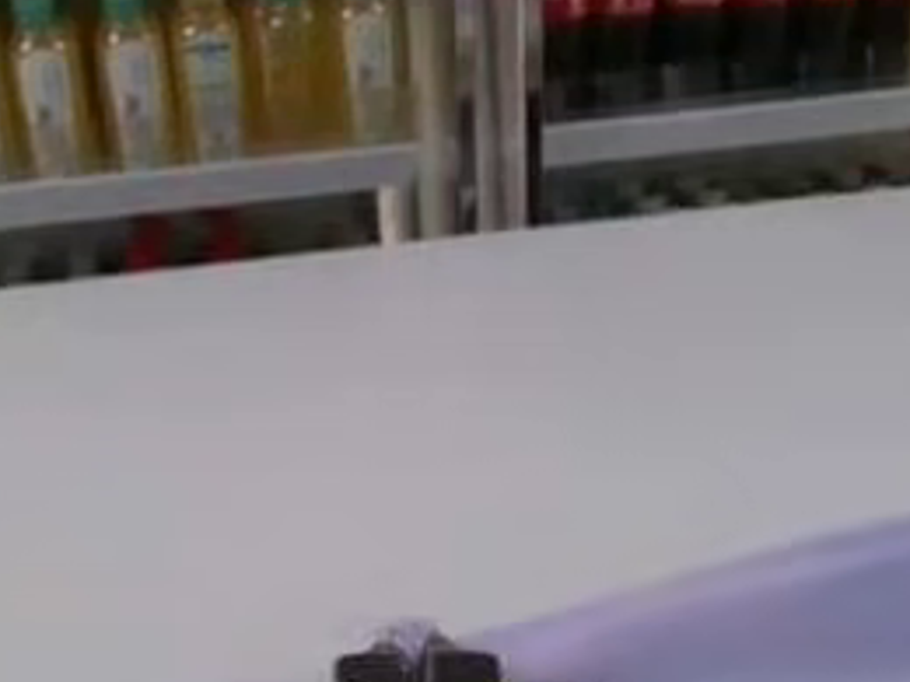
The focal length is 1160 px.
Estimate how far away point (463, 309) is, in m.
0.49
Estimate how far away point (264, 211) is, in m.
1.32
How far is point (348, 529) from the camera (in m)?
0.34
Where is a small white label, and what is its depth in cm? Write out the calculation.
Location: (127, 61)
Edges: (125, 44), (146, 168)
Size in the image = sqrt((146 - 125)**2 + (168 - 44)**2) = 126 px
Actual size ~ 11.0 cm
Depth = focal length * actual size / size in the image = 1160 * 11.0 / 126 = 101.3 cm
